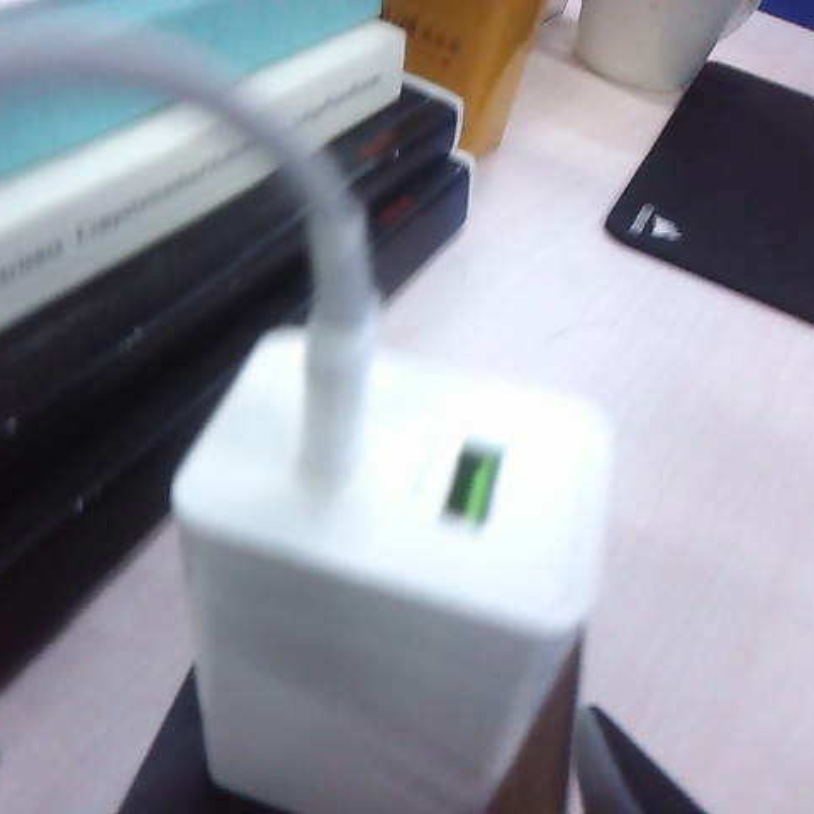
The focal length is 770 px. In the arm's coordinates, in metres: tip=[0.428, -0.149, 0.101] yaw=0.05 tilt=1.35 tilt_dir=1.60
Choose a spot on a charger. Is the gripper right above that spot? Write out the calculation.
Charger: at (394, 587)
Where the gripper would land: (276, 717)
Offset right in the image ≈ 0.010 m
Offset up in the image ≈ -0.002 m
Image right, in the arm's axes = (cos(yaw), sin(yaw)) = (cos(0.05), sin(0.05)) = (0.999, 0.050)
Image up, in the arm's axes = (-sin(yaw), cos(yaw)) = (-0.050, 0.999)
Move = offset right * image right + offset up * image up = 0.010 * (0.999, 0.050) + (-0.002) * (-0.050, 0.999) = (0.010, -0.001) m
New position = tip + move = (0.428, -0.149) + (0.010, -0.001) = (0.438, -0.150) m
Distance to move = sqrt(0.010^2 + (-0.001)^2) = 0.010 m
Lined up (within 0.02 m)? 0.010 < 0.02, so yes
